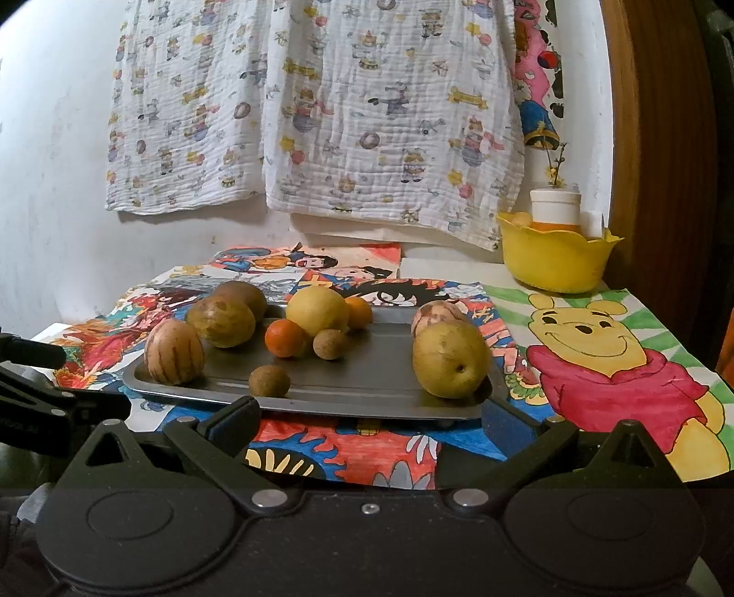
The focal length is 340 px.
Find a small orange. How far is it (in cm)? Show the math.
Location: (285, 337)
Edges: (266, 329), (303, 348)
Span in pixels = √((303 - 266)² + (348 - 329)²) = 42 px
Physical span ≈ 3.7 cm
Depth = focal length × physical span / span in pixels = 340 × 3.7 / 42 = 30.0 cm
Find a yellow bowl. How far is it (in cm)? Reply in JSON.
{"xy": [557, 259], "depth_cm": 42.1}
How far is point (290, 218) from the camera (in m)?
0.632
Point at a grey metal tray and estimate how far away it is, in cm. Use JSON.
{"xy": [376, 367], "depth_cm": 28.6}
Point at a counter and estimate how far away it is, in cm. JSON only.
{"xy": [450, 266], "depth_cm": 59.6}
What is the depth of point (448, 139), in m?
0.527
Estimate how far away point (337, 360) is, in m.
0.298
